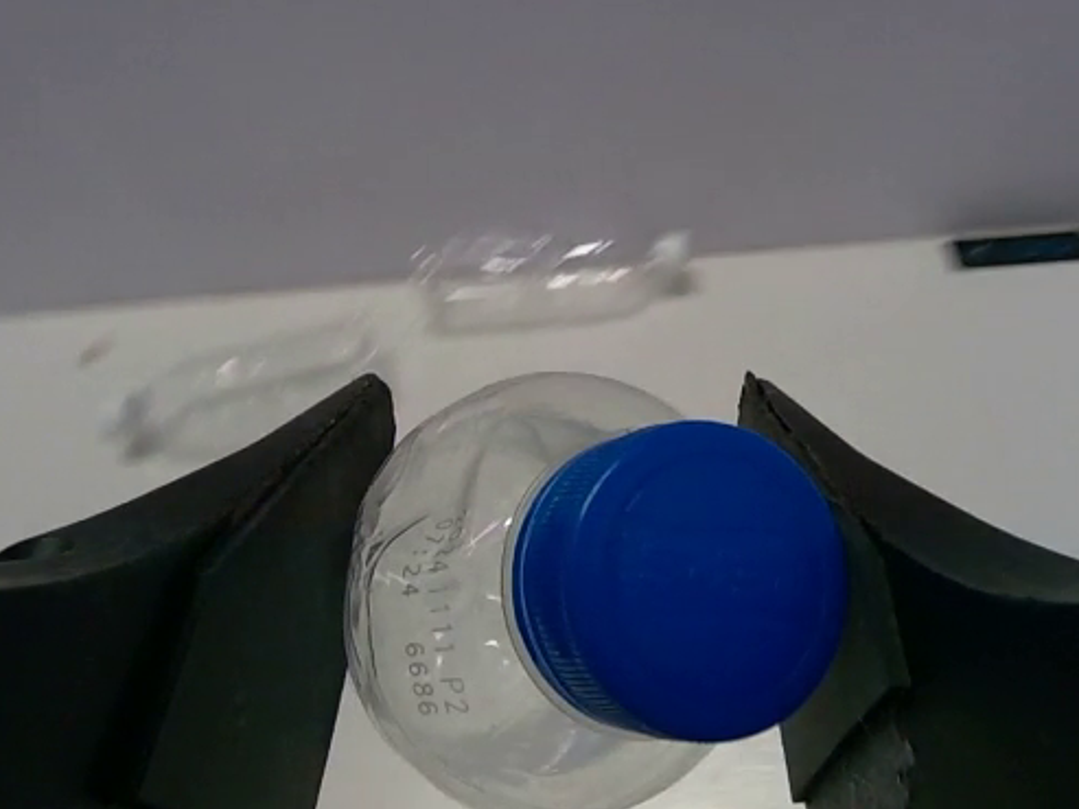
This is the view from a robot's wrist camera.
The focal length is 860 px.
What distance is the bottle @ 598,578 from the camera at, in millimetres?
79 millimetres
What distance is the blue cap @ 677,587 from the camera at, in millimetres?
79 millimetres
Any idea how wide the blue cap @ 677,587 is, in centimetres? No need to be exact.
3 centimetres
